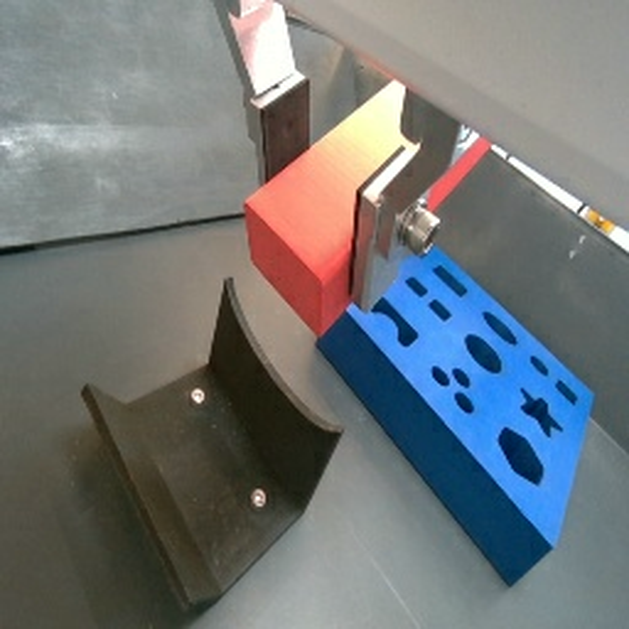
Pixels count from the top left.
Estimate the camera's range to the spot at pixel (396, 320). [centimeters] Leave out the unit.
39.1
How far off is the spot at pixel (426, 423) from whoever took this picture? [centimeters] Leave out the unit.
32.4
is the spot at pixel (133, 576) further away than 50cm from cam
No.
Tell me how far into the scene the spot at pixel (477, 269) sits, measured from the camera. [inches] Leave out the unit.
22.6
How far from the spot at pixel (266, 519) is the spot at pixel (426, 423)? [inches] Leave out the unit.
5.9
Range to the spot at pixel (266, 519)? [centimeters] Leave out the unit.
25.8
